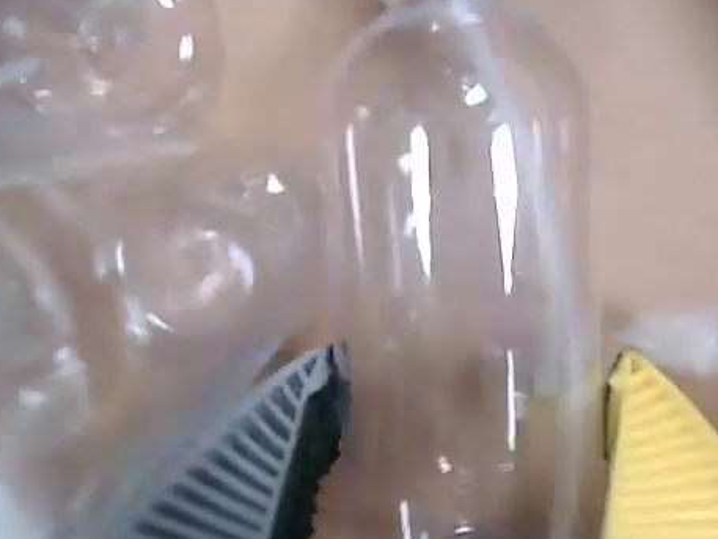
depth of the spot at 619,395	12.4 cm
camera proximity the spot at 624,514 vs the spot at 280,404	the spot at 624,514
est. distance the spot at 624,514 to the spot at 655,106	6.3 cm
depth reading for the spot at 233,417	12.2 cm
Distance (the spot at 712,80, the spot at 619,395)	5.5 cm
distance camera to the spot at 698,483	10.5 cm
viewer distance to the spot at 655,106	11.2 cm
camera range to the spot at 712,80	11.1 cm
